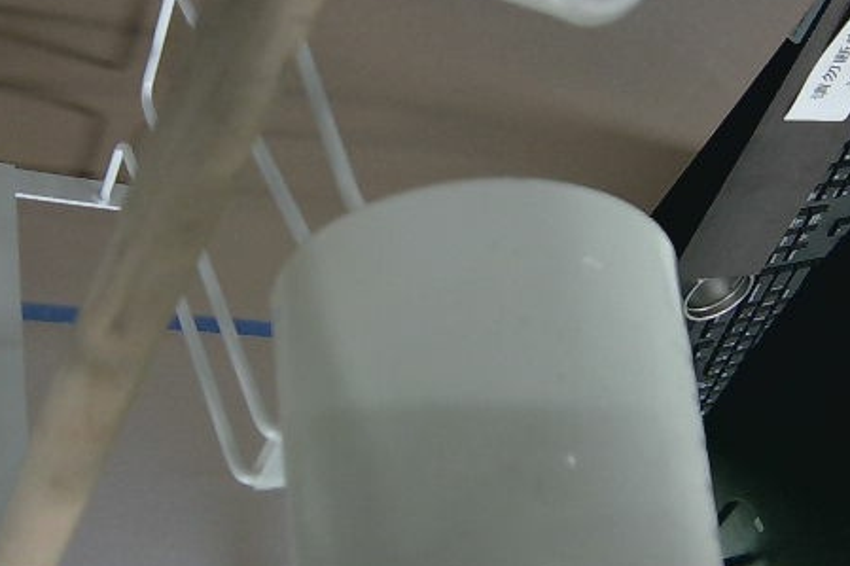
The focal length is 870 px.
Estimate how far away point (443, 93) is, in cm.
35.4
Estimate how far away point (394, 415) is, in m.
0.11
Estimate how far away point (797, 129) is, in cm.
51.1
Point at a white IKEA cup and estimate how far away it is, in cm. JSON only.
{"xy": [489, 409], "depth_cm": 10.7}
